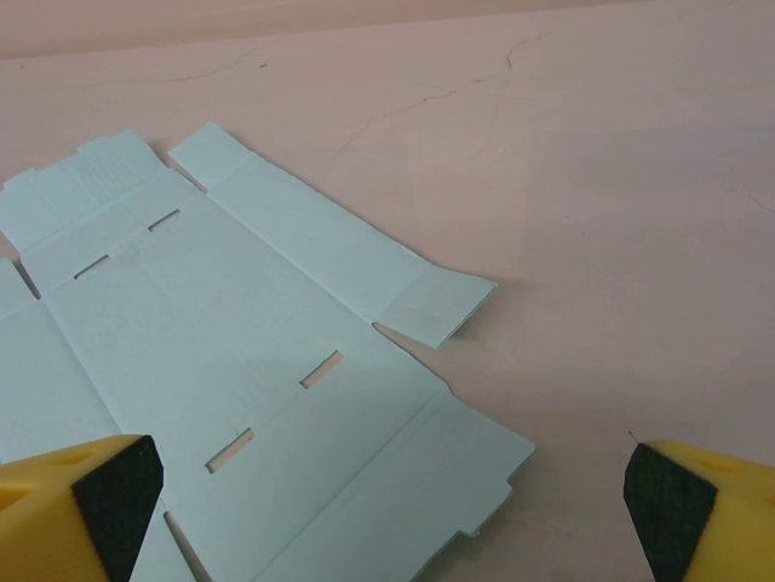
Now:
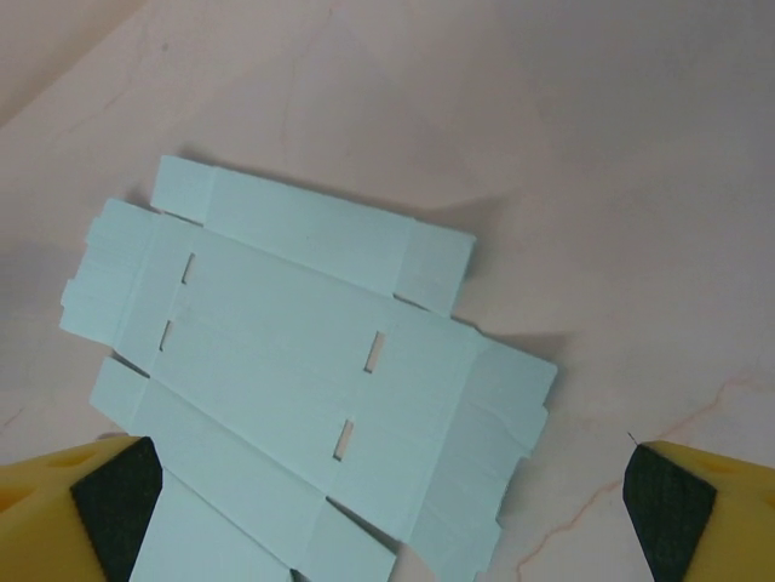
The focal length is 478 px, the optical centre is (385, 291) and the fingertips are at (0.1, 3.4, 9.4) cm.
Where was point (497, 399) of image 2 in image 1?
[447, 463]
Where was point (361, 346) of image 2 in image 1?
[309, 358]
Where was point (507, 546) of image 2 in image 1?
out of view
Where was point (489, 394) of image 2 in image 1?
[440, 456]
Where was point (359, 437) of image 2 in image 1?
[251, 452]
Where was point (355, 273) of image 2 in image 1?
[343, 288]
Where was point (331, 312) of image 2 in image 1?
[294, 314]
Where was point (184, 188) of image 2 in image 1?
[210, 154]
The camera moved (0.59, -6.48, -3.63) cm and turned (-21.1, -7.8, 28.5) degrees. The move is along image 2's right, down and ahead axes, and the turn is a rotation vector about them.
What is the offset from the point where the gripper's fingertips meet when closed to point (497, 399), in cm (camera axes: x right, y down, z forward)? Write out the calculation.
Same point in image 1: (447, 463)
Lens distortion: small
Corrected for the turn = (447, 463) rotated by (21.1, 7.8, -28.5) degrees = (540, 224)
Disparity in y = 224 − 399 = -175 px
Pixels from centre = 224 − 291 = -67 px
Depth = (focal length × move down − pixels from centre × move ahead) / disparity = (478 × (-6.48) − (-67) × (-3.63)) / (-175) = (-3097.44 − 243.21) / (-175) = -3340.65 / (-175) = 19.1 cm
Right of the camera = (x − centre x) × depth / focal length = (497 − 385) × 19.1 / 478 = 4.5 cm
Down from the camera = (y − centre y) × depth / focal length = (399 − 291) × 19.1 / 478 = 4.3 cm
From the fingertips = (right, down, depth) − fingertips = (4.5, 4.3, 19.1) − (0.1, 3.4, 9.4) = (4.4, 0.9, 9.7) cm
Would closing now pinch that exact spot? no
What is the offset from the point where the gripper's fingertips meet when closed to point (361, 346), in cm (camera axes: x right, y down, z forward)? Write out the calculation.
Same point in image 1: (309, 358)
Lens distortion: small
Corrected for the turn = (309, 358) rotated by (21.1, 7.8, -28.5) degrees = (370, 199)
Disparity in y = 199 − 346 = -147 px
Pixels from centre = 199 − 291 = -92 px
Depth = (focal length × move down − pixels from centre × move ahead) / disparity = (478 × (-6.48) − (-92) × (-3.63)) / (-147) = (-3097.44 − 333.96) / (-147) = -3431.4 / (-147) = 23.3 cm
Right of the camera = (x − centre x) × depth / focal length = (361 − 385) × 23.3 / 478 = -1.2 cm
Down from the camera = (y − centre y) × depth / focal length = (346 − 291) × 23.3 / 478 = 2.7 cm
From the fingertips = (right, down, depth) − fingertips = (-1.2, 2.7, 23.3) − (0.1, 3.4, 9.4) = (-1.3, -0.7, 13.9) cm
Would closing now pinch that exact spot? no
